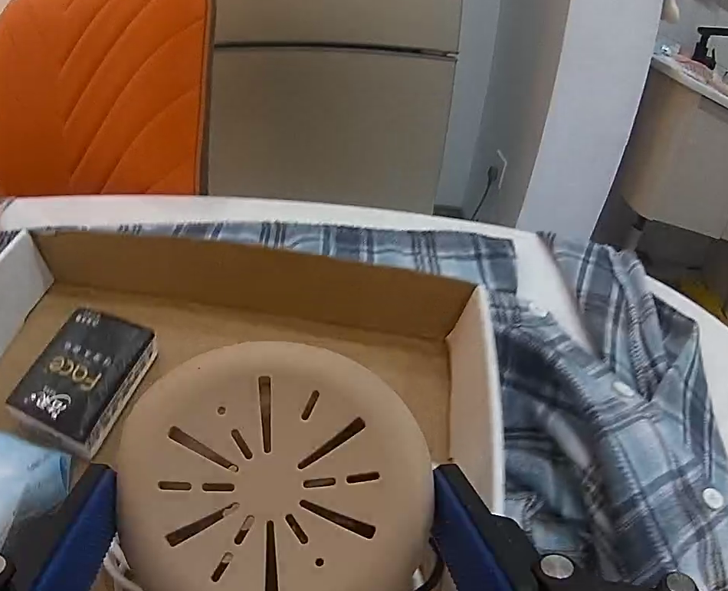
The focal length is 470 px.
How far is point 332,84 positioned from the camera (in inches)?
33.17

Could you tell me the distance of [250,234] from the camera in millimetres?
289

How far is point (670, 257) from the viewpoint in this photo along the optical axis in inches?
67.60

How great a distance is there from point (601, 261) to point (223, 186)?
864mm

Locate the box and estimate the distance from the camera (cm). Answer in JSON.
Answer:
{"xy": [473, 362], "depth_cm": 19.2}

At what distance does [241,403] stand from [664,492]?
6.70 inches

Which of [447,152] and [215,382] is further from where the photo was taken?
[447,152]

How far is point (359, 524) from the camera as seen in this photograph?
96 mm

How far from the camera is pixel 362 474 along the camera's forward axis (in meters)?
0.103

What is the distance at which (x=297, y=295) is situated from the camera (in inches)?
8.78

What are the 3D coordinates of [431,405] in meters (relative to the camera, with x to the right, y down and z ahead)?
(0.031, 0.049, 0.206)

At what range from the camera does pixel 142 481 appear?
0.307ft

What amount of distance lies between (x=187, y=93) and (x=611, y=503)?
35.4 cm

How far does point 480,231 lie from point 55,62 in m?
0.407

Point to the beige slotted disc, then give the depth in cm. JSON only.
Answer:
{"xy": [274, 501], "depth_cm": 9.7}

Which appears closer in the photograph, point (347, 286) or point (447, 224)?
point (347, 286)

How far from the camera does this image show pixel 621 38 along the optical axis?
2.674 ft

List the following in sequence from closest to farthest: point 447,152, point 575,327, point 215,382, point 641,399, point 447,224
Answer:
point 215,382 → point 641,399 → point 575,327 → point 447,224 → point 447,152

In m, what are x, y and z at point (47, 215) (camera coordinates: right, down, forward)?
(-0.233, -0.067, 0.293)
